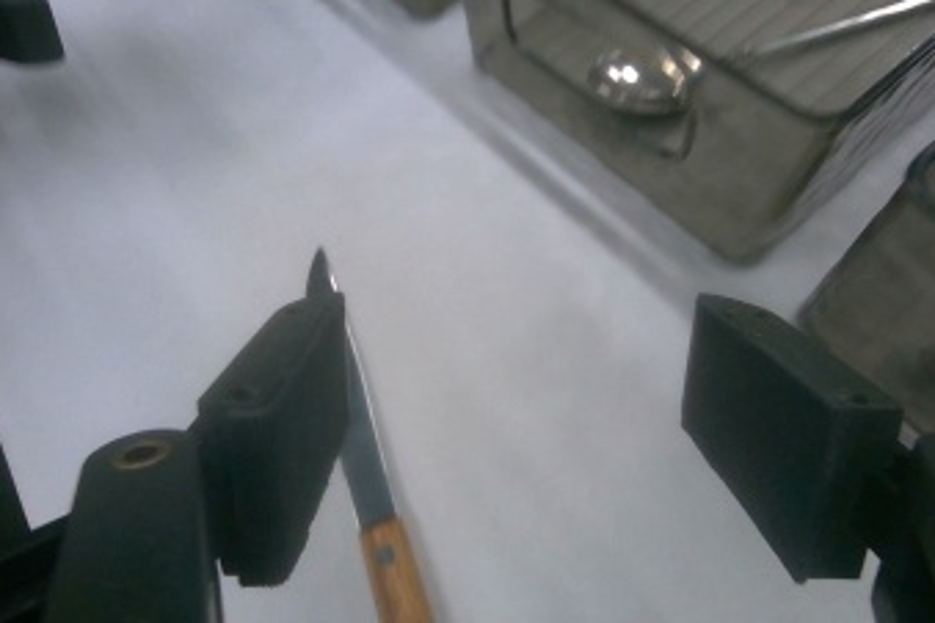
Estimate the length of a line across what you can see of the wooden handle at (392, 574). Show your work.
Real size ≈ 1.4 cm
Edge pixels: (369, 580), (417, 568)
Size in the image = sqrt((417 - 369)^2 + (580 - 568)^2) = 49 px
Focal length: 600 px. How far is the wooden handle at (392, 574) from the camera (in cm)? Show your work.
Distance = focal length * real size / size in the image = 600 * 1.4 / 49 = 17.1 cm
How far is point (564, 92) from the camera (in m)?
0.220
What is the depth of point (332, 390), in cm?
9.0
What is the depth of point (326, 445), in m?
0.088
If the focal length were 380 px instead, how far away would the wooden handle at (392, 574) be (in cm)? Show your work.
Distance = focal length * real size / size in the image = 380 * 1.4 / 49 = 10.9 cm
